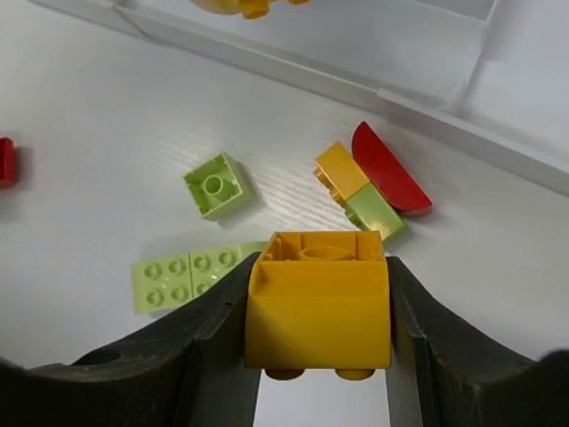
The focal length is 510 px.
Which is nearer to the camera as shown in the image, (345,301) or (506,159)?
(345,301)

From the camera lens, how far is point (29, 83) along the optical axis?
0.403m

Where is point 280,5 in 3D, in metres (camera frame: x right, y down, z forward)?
(-0.002, -0.144, 0.348)

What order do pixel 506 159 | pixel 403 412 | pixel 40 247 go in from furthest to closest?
1. pixel 40 247
2. pixel 506 159
3. pixel 403 412

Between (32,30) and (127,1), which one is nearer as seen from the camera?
(127,1)

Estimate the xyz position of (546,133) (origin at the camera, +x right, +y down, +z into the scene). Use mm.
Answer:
(157, -48, 287)

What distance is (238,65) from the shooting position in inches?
13.81

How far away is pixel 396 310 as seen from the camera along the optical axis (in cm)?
10.3

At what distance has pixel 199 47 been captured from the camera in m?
0.355

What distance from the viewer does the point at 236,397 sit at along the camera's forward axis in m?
0.106

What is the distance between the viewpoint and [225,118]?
35.1cm

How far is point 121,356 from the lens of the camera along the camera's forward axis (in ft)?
0.258

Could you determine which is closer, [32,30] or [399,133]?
[399,133]

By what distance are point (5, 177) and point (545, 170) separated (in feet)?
1.160

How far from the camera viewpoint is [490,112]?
298 millimetres

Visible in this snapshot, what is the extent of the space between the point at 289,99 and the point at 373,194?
0.319 ft

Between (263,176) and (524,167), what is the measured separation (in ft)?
0.532

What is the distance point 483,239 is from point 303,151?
0.413 feet

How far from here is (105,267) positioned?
0.362m

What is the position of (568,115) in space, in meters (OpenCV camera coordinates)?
(0.170, -0.059, 0.284)

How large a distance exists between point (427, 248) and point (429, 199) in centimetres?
3.9

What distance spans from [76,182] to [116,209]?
39 millimetres

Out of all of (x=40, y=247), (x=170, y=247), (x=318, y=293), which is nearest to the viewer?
(x=318, y=293)
